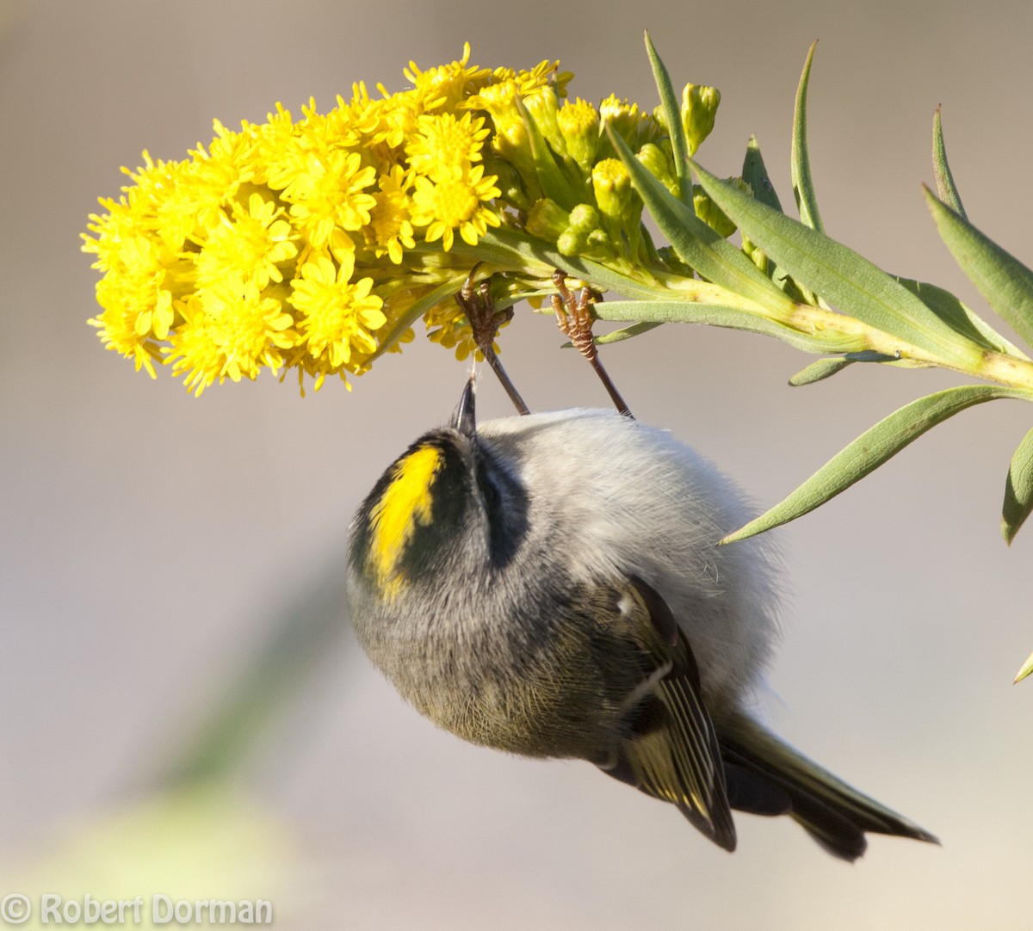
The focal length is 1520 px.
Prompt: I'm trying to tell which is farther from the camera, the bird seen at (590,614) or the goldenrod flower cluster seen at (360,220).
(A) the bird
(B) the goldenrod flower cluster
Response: A

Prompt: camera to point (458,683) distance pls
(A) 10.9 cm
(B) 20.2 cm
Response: B

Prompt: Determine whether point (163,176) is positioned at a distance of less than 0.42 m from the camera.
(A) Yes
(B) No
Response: A

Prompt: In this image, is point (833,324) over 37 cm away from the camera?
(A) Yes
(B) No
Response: B

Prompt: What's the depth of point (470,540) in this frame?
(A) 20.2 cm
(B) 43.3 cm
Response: A

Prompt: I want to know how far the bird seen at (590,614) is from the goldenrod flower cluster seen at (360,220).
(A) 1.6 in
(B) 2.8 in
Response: B

